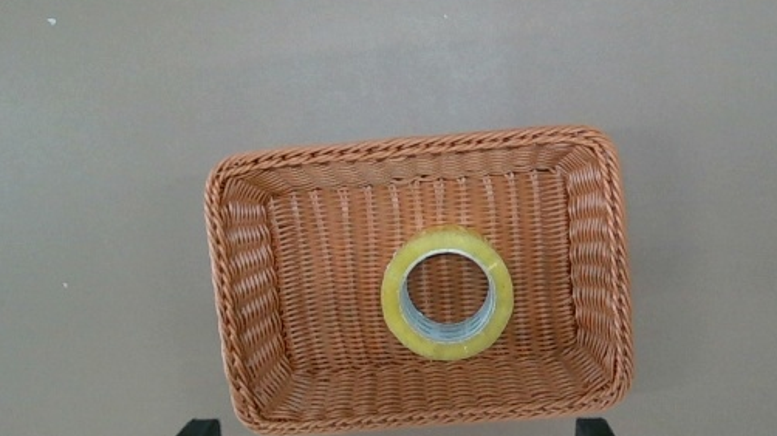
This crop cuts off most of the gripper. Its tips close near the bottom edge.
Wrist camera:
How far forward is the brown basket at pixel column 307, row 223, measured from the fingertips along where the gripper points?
39.3 centimetres in the pointing direction.

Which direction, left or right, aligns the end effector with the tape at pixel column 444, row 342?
Hmm, right.

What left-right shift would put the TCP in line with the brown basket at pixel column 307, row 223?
Best guess: 11.2 centimetres left.

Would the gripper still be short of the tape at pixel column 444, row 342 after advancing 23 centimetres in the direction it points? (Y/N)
Y

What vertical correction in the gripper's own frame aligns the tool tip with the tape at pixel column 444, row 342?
Shift 8.5 centimetres down.

